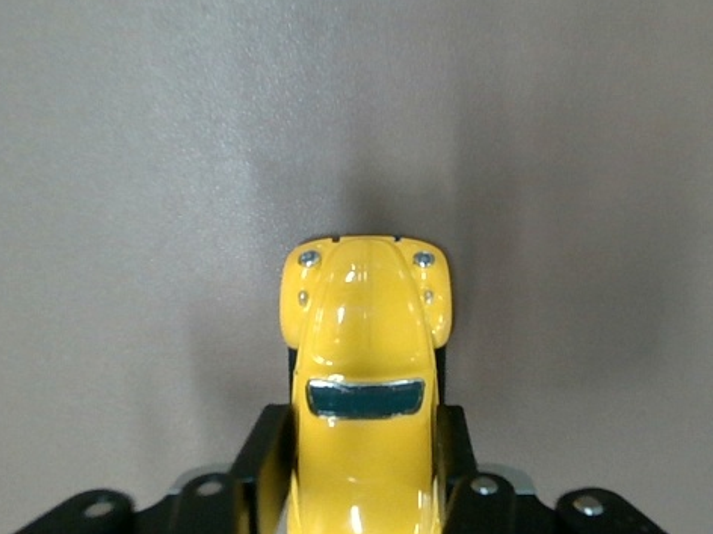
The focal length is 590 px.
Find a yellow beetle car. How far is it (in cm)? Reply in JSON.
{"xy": [366, 300], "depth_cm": 14.9}
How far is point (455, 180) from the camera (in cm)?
17.3
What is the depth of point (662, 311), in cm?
18.1
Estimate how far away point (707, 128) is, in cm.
17.5
